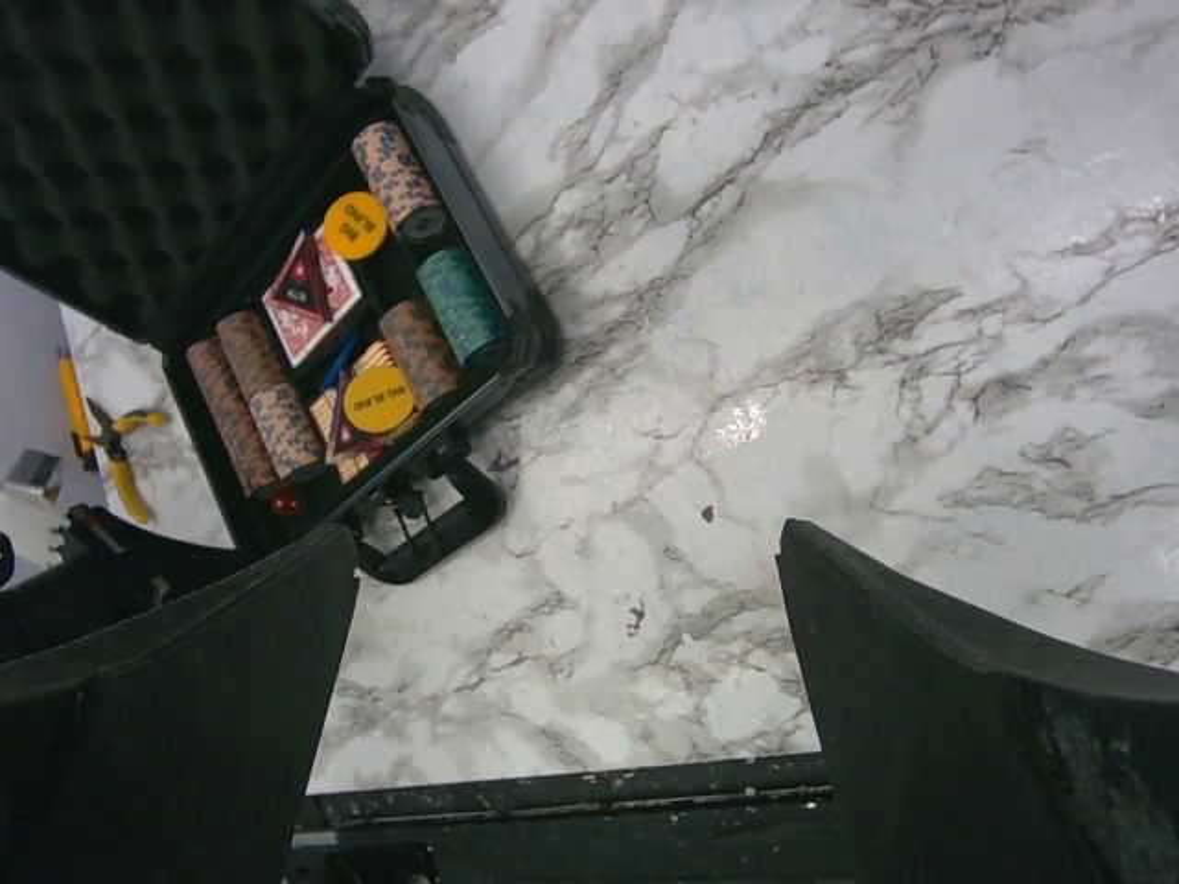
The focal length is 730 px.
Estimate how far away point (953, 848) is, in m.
0.079
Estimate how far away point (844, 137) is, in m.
0.358
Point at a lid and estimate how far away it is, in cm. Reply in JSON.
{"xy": [150, 111], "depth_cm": 47.7}
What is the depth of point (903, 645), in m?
0.089
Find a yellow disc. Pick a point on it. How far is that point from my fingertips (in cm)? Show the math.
Where the fingertips would meet: pixel (566, 542), depth ≈ 14.9 cm
Yellow disc: pixel (354, 225), depth ≈ 49.9 cm
Ahead = object depth - fingertip depth = 49.9 - 14.9 = 35.0 cm
Right of the fingertips ≈ -16.1 cm
Down from the fingertips ≈ -17.3 cm
Distance = sqrt(ahead^2 + right^2 + down^2) = sqrt(35.0^2 + (-16.1)^2 + (-17.3)^2) = 42.2 cm
